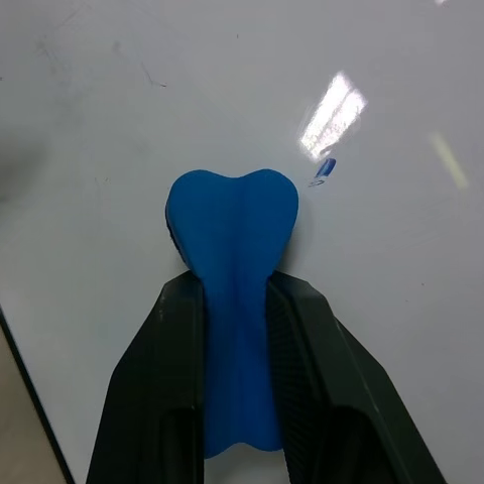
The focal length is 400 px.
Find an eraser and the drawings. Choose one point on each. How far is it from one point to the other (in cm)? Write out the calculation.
Eraser: pixel (231, 228), depth ≈ 9.6 cm
Drawings: pixel (324, 170), depth ≈ 11.3 cm
Offset in the image plane ≈ 3.3 cm
Depth offset = 11.3 - 9.6 = 1.7 cm
Distance = √(offset in the image plane² + depth offset²) = √(3.3² + 1.7²) = 3.7 cm
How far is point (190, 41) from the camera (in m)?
0.132
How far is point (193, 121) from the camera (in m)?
0.131
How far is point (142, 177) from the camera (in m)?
0.138
